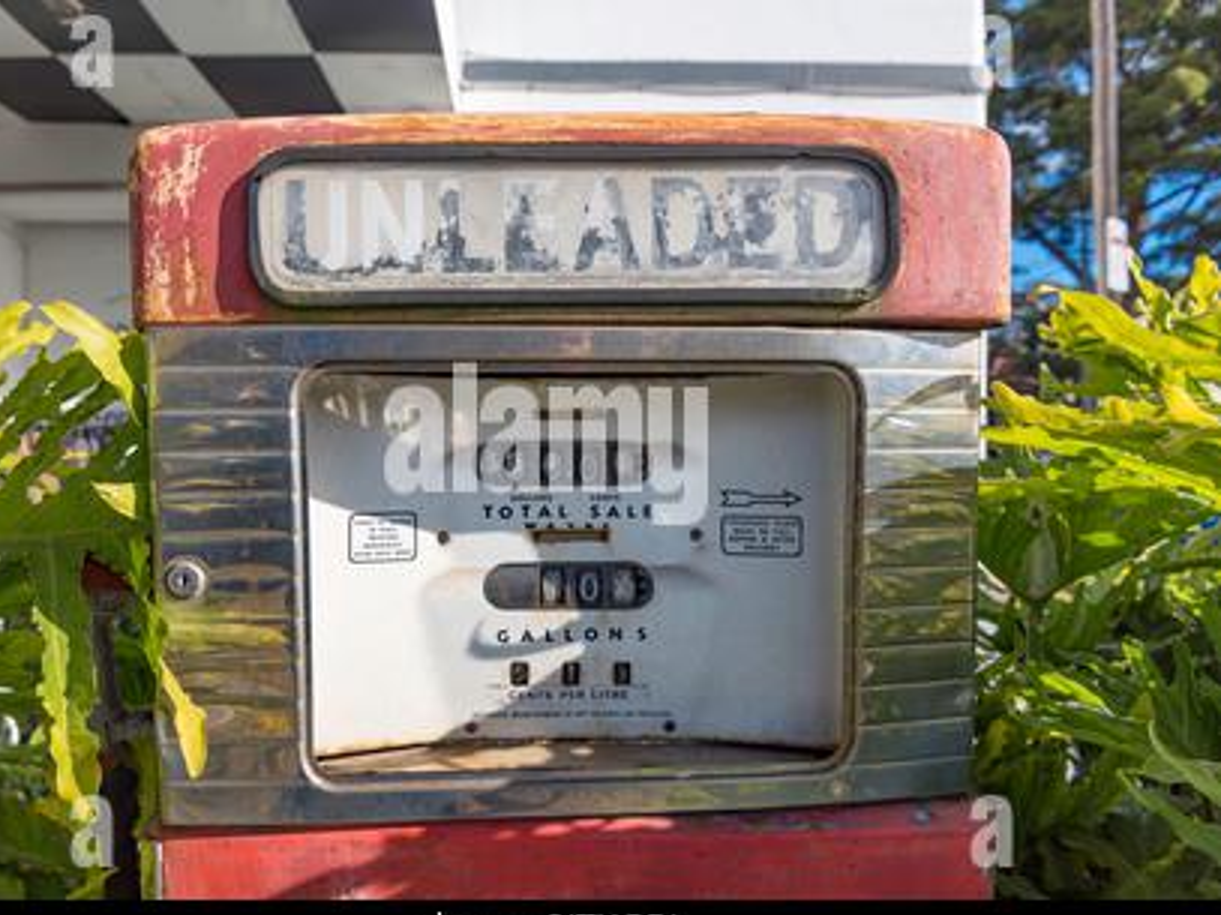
(1) how far away is the sign frame from the camera in this shot
Solution: About 1.39 m.
(2) How far is the sign frame near column 580, row 157 to pixel column 367, row 235?
Solution: About 0.15 m.
(3) What depth does the camera see pixel column 214, row 538 at?
Solution: About 1.39 m.
(4) Give the depth of the vintage gas pump relative to the camera.
Solution: About 1.50 m.
(5) What's the range from the camera to the unleaded sign?
Solution: About 1.39 m.
(6) What's the 3D distance the chrome metal panel near column 271, row 586 to the vintage gas pump near column 571, row 502?
Solution: About 0.24 m.
(7) How far away does the chrome metal panel sit from the point where this was shot?
Solution: About 1.39 m.
